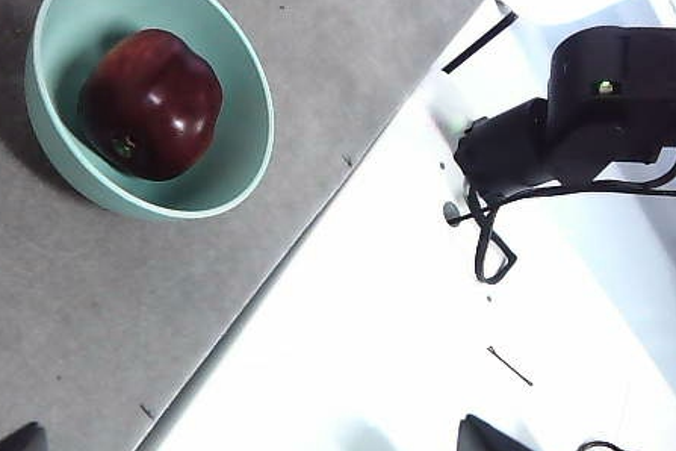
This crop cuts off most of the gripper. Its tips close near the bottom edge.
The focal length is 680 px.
Exercise: find the lateral displacement from the fingertips to the plum. (Unit: inches) left 1.8 inches
distance camera the bowl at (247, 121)
(Unit: inches) 13.7 inches
What advance is still needed to bring the fingertips level with the plum (inches)? 8.2 inches
How far up or down in the gripper frame must the TCP shift to be aligned with the plum (inches)? up 1.3 inches
How far does the bowl sit to either side of the jaws (inches)? left 0.2 inches
